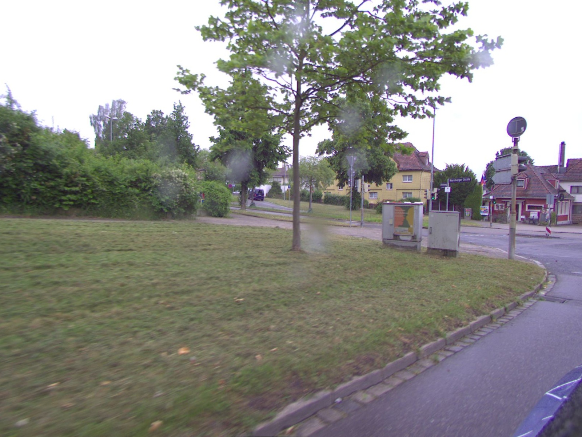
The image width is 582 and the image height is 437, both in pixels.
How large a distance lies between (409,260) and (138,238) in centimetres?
662

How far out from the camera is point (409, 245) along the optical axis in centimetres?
1132

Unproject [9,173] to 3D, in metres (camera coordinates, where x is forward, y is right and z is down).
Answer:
(11.71, -9.61, -1.47)

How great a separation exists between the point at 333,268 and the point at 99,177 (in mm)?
11092

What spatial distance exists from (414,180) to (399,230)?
49234mm

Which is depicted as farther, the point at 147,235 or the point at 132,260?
the point at 147,235

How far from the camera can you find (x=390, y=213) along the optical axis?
11.6 metres

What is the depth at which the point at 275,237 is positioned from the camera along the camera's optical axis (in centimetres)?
1084

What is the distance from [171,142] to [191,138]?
2363mm

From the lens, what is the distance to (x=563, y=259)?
1327cm

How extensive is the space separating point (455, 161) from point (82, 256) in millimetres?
49550

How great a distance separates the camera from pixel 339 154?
4768cm

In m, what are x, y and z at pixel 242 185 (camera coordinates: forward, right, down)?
(28.54, -3.93, -2.55)

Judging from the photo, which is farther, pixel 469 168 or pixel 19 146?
pixel 469 168

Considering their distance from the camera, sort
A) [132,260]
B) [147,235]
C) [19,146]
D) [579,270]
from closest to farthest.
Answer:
[132,260] < [147,235] < [579,270] < [19,146]

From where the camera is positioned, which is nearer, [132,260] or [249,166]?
[132,260]

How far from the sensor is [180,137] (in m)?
31.6

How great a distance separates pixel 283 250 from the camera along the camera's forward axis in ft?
27.5

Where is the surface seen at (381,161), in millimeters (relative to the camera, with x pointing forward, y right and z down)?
(45442, 11122, -6809)

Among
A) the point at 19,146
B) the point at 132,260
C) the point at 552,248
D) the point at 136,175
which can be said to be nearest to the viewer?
the point at 132,260

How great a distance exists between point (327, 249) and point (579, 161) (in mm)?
58651

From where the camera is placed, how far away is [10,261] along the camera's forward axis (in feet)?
16.4

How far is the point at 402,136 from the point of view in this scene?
26.7 feet
